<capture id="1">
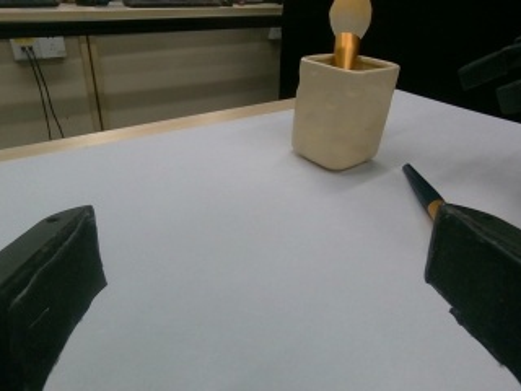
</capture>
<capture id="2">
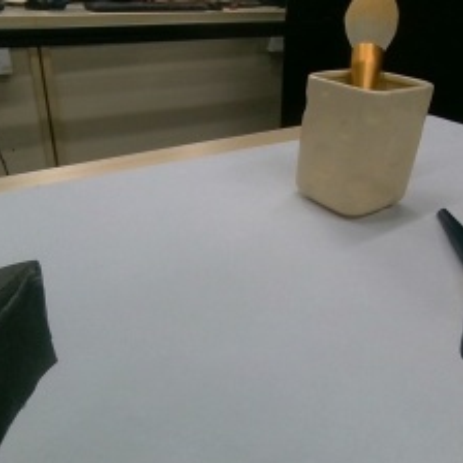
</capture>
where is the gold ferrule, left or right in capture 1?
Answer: Right.
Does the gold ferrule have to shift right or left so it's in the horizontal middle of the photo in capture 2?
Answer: Left.
